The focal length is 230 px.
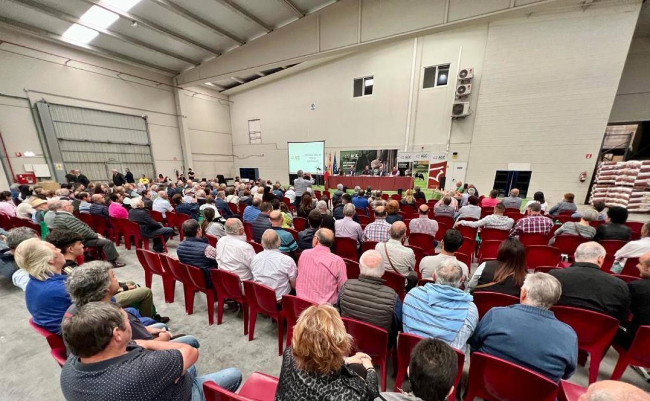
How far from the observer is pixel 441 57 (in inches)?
370

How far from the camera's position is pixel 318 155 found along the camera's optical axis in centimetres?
1284

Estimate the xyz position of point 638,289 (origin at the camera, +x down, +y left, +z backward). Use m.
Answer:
(0.66, -2.34, -1.70)

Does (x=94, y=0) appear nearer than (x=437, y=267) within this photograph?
No

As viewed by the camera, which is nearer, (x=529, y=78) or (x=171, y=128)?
(x=529, y=78)

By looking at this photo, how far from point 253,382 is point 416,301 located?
44.7 inches

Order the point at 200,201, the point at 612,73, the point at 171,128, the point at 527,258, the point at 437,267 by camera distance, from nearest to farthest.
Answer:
the point at 437,267 → the point at 527,258 → the point at 200,201 → the point at 612,73 → the point at 171,128

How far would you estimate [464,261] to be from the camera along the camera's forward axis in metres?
2.85

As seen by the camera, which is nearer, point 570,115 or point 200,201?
point 200,201

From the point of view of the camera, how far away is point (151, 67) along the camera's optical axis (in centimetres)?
1146

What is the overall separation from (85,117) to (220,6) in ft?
25.7

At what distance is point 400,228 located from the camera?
2492 mm

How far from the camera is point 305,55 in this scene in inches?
345

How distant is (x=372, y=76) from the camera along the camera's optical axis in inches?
428

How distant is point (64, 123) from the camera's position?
30.7 feet

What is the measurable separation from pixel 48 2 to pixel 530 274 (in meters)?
12.9

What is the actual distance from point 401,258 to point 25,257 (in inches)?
117

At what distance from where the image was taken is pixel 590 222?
3430mm

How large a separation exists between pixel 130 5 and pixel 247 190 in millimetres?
7144

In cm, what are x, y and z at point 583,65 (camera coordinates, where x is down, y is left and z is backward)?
(-442, -846, -746)

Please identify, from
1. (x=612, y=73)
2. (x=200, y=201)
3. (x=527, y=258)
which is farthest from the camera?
(x=612, y=73)

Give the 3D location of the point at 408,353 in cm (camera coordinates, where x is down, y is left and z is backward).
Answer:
(101, -55, -150)

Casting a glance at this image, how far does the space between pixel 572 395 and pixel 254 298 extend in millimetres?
2211
